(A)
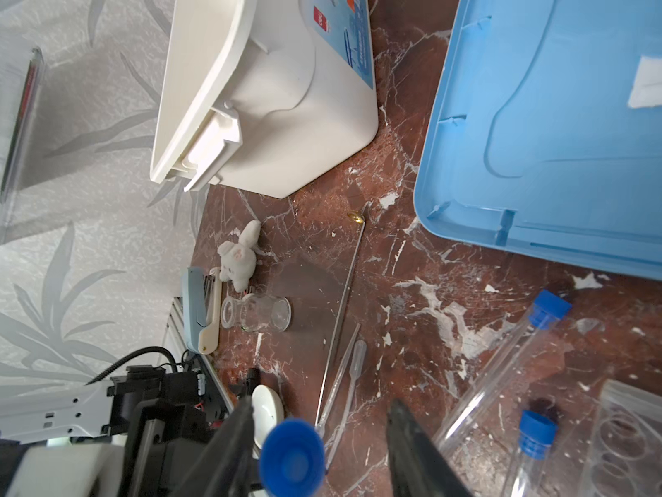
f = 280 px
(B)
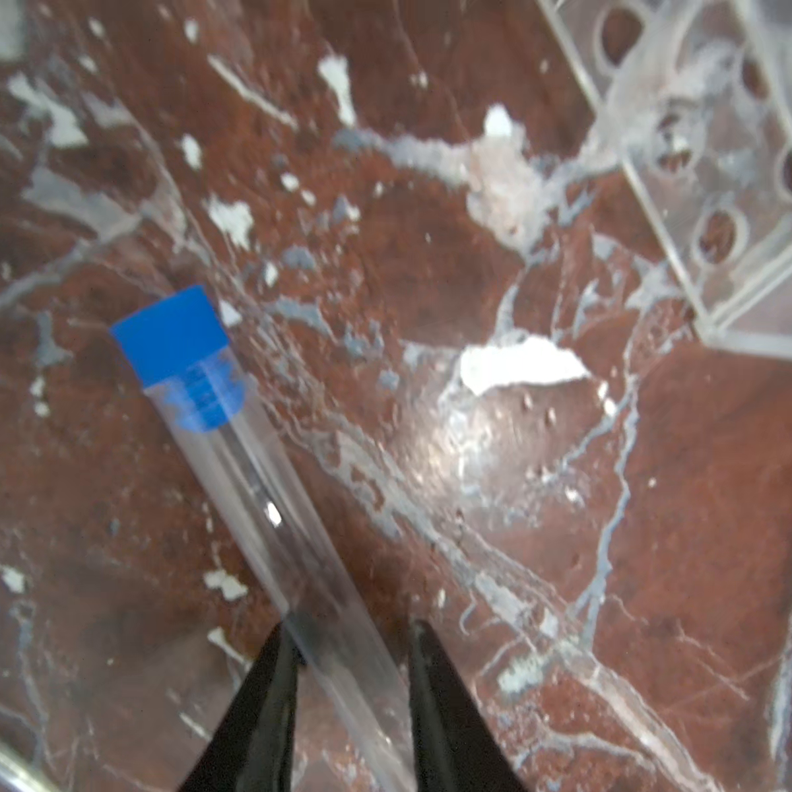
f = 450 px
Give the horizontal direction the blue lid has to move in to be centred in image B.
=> Right.
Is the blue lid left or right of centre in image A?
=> Right.
